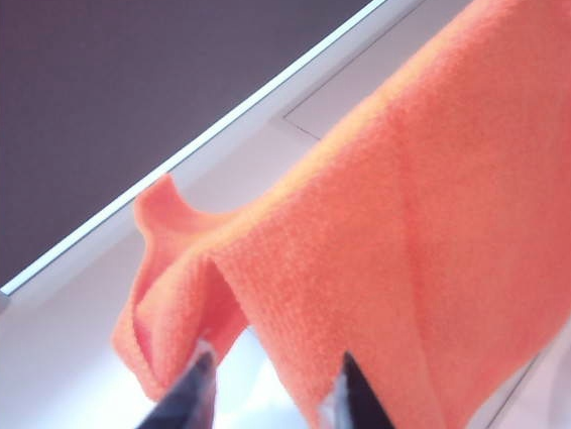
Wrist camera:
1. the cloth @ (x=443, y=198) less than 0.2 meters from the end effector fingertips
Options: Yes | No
Yes
